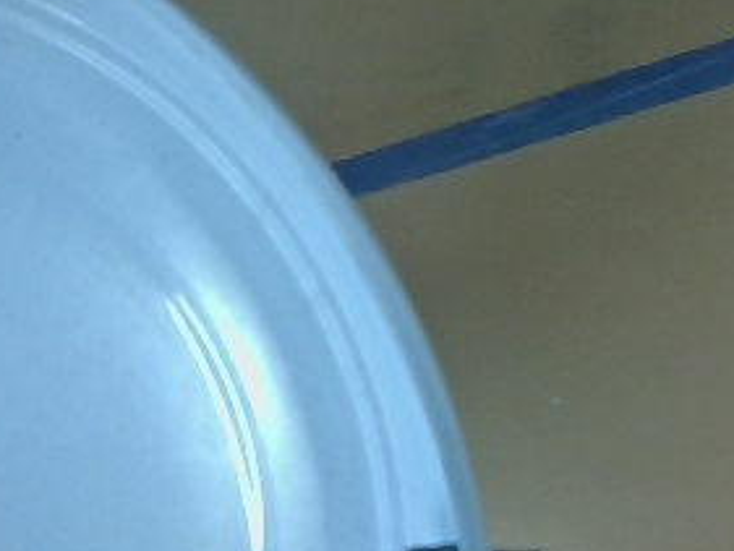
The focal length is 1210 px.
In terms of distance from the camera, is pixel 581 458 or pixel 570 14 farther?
pixel 581 458

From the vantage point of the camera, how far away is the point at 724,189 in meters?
0.273

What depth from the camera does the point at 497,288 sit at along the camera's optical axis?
0.950 ft

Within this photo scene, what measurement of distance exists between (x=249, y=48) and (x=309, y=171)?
163 millimetres

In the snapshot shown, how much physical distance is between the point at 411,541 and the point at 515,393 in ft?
0.510

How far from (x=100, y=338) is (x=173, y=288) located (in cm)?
1.3

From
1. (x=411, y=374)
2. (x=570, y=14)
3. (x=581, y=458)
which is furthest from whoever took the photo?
(x=581, y=458)

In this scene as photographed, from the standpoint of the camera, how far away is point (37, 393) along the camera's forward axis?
0.158 metres

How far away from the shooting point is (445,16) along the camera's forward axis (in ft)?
0.913

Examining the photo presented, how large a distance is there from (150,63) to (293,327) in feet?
0.114

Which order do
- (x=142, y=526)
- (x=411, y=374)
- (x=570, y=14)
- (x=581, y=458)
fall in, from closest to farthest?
(x=411, y=374), (x=142, y=526), (x=570, y=14), (x=581, y=458)

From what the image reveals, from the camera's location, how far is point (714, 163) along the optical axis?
0.272 metres

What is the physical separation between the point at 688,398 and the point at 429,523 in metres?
0.160

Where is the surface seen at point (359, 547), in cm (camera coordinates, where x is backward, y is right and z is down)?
(-14.6, -0.1, 3.2)

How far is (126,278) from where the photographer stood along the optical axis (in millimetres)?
151

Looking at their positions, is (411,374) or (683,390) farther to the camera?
(683,390)

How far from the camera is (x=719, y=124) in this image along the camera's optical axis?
270mm

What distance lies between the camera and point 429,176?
287 millimetres

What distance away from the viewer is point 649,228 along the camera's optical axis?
0.914ft

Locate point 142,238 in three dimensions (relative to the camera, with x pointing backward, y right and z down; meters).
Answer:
(-0.149, -0.028, -0.005)

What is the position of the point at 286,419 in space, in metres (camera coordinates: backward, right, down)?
(-0.147, -0.010, 0.017)

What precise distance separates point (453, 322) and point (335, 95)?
0.062 metres

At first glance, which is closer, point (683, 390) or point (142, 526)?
point (142, 526)
